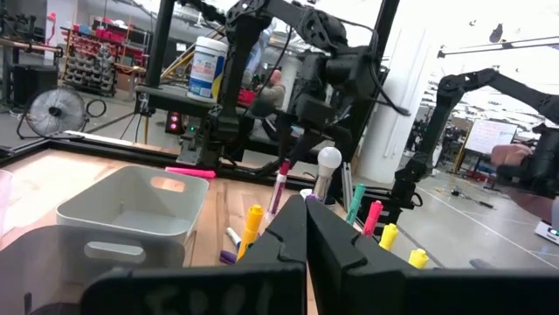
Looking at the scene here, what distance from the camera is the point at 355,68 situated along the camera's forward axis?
17.77 inches

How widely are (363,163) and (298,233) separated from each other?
3.807 metres

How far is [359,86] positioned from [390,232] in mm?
234

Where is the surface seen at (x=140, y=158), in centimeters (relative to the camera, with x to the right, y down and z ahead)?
(-33.5, -0.3, 66.5)

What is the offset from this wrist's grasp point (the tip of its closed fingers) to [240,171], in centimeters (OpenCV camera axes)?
(-11.8, 0.9, 62.8)

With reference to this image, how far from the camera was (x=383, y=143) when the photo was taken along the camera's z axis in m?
3.560

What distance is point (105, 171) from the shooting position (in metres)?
0.579

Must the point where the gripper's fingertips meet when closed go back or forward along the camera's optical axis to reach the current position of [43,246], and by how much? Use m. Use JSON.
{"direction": "forward", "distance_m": 0.152}

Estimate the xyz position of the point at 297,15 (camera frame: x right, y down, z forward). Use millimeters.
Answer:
(28, -264, 514)

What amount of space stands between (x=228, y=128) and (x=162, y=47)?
19.10 inches

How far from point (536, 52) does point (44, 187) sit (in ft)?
15.734

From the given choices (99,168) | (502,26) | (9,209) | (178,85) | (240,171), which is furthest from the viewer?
(502,26)

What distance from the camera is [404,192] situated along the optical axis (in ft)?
2.740

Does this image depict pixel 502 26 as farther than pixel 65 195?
Yes

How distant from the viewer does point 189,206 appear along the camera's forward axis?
465 mm

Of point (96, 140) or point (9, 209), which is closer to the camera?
point (9, 209)

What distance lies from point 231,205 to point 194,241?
0.152 meters

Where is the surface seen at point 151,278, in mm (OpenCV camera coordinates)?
(-16, 15, 35)

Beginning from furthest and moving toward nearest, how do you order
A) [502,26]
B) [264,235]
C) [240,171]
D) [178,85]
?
[502,26], [178,85], [240,171], [264,235]

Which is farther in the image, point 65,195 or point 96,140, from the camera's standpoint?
point 96,140

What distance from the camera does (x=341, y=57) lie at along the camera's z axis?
0.462 m

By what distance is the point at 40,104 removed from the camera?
2.468m

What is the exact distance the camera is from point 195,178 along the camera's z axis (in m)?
0.472

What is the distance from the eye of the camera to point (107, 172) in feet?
1.886

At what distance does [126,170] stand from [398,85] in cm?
368.0

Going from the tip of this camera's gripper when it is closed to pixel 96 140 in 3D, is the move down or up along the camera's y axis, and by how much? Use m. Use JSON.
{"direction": "up", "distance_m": 0.067}

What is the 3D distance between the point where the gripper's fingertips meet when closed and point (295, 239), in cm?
3.8
